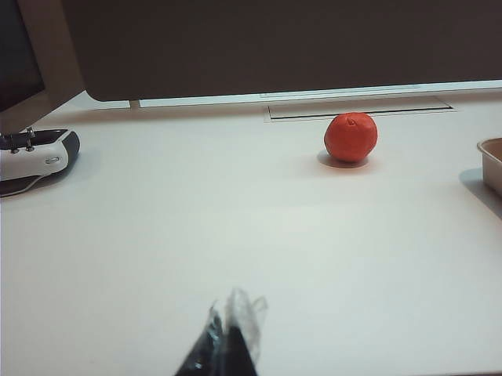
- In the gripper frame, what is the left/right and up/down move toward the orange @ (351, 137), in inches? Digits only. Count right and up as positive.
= 5.4, -3.9
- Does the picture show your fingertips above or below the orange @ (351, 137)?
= below
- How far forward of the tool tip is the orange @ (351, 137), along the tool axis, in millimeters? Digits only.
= 406
